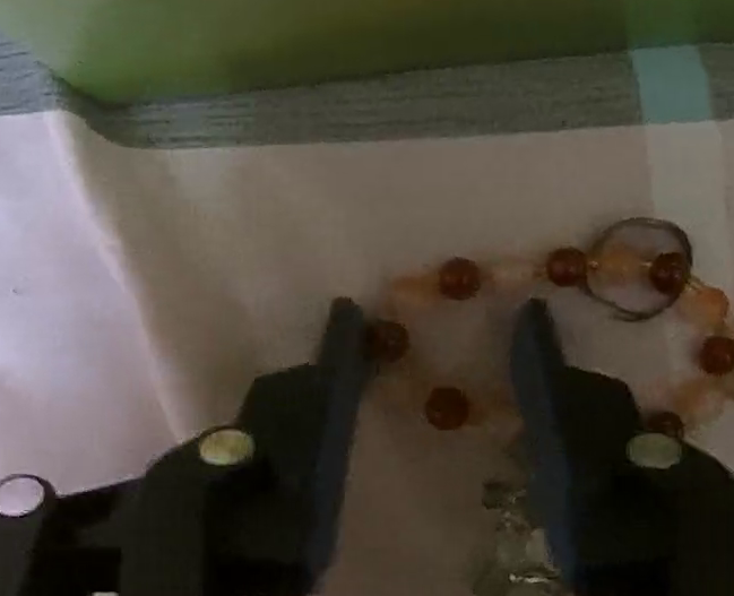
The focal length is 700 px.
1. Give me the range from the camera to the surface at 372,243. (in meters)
Approximately 0.132 meters.
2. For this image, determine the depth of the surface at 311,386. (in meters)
Approximately 0.097 meters.
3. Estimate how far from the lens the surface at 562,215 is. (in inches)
Approximately 5.0 inches.
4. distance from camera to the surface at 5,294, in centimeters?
Approximately 14.0 centimeters.
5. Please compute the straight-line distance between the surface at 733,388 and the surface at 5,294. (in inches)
Approximately 6.0 inches.
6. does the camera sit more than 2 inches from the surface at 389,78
Yep.
